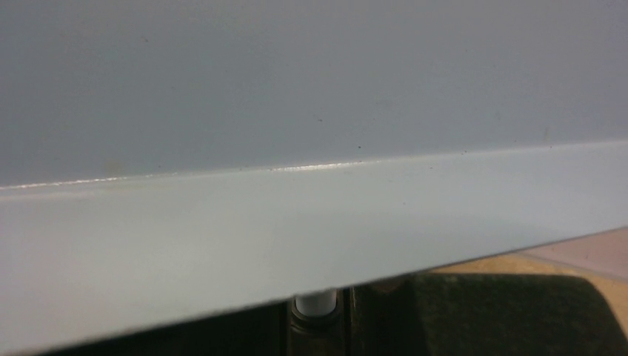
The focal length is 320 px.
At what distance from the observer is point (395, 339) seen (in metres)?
0.030

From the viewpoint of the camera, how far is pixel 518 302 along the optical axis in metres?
0.033

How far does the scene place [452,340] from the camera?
0.030 m

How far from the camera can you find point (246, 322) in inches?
1.22

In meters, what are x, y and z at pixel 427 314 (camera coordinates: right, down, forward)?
(0.011, 0.013, 0.031)

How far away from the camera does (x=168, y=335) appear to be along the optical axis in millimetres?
31

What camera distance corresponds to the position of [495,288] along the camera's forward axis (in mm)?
34

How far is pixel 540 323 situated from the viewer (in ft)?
0.105

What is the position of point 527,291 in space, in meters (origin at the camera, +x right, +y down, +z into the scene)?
(0.022, 0.011, 0.034)

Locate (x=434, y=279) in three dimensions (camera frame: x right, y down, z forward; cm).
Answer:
(1.2, 1.0, 3.4)

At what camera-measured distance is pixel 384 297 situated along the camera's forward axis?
3.4cm

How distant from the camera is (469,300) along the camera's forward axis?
3.2 centimetres
